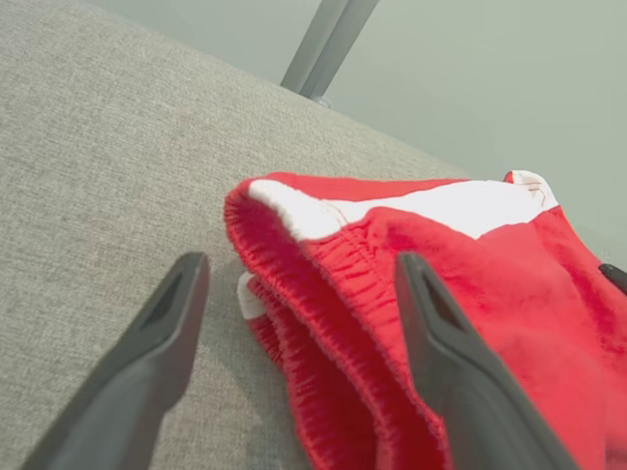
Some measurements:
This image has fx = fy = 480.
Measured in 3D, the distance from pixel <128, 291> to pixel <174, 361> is 78 millimetres.
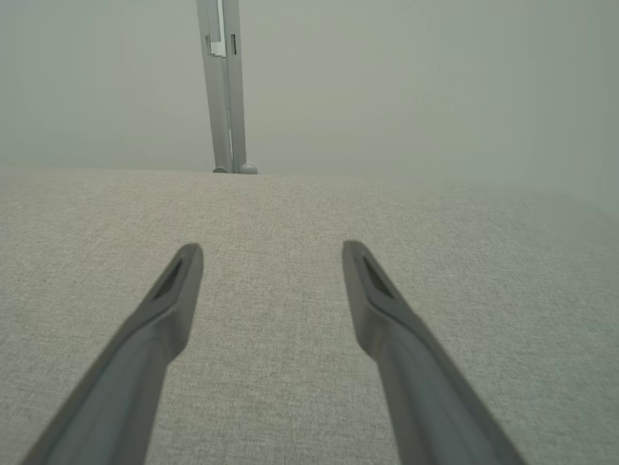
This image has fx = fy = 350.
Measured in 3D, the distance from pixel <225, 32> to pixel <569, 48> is 612 millimetres.
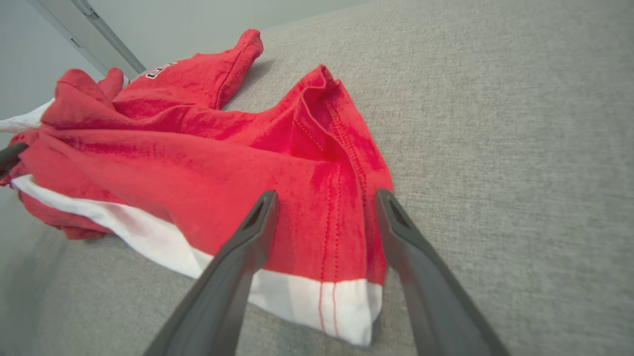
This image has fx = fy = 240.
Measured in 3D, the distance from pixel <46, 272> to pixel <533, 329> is 319 millimetres.
